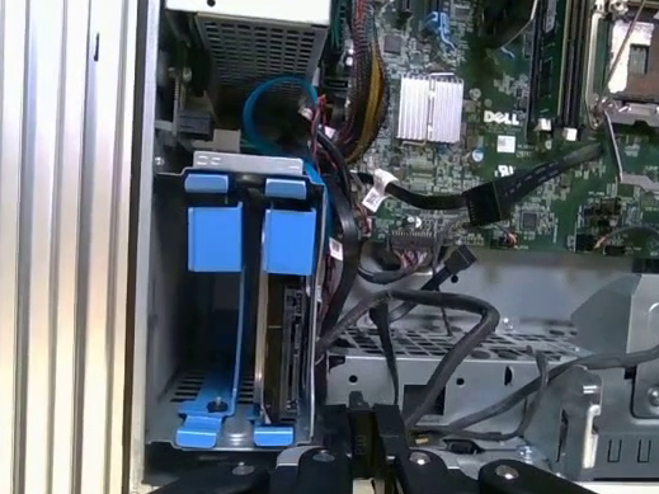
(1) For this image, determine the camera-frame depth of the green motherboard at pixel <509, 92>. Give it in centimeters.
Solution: 35.8 centimeters
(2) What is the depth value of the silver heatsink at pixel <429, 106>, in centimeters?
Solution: 34.3 centimeters
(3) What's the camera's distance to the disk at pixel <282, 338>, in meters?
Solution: 0.212 meters
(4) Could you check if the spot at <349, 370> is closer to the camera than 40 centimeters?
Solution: Yes
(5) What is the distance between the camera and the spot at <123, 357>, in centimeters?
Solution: 34.5 centimeters
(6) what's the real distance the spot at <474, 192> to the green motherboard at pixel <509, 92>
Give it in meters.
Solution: 0.075 meters
